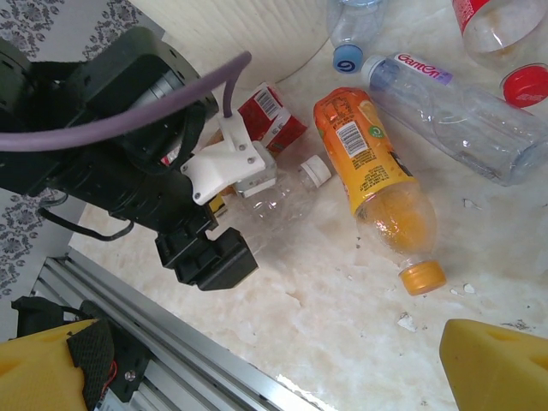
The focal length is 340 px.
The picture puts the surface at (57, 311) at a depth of 42.5cm.
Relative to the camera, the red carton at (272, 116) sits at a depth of 36.6cm.
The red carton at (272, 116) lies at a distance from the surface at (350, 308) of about 21.4cm.
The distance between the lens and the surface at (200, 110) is 21.2cm.
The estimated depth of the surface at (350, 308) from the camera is 31.7cm.
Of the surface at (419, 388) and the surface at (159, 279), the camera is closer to the surface at (419, 388).
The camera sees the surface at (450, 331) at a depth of 8.9cm.
